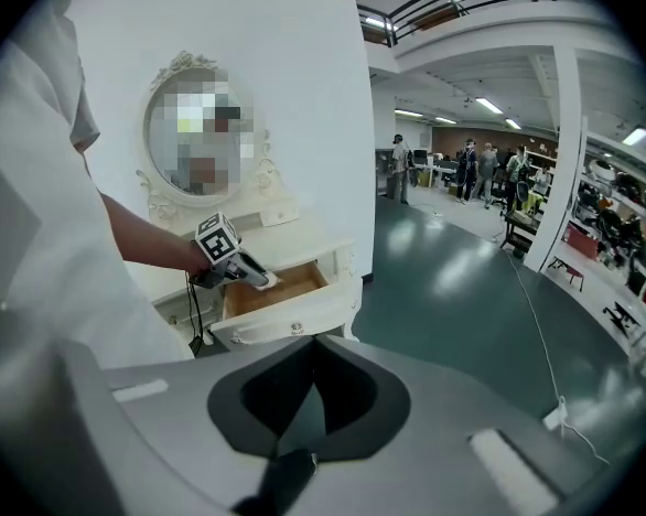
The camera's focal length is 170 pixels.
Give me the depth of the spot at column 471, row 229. 2.375m
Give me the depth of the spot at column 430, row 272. 1.551m
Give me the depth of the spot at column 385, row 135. 3.600m
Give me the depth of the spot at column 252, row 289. 0.616m
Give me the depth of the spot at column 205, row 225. 0.300m
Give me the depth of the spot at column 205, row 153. 0.628m
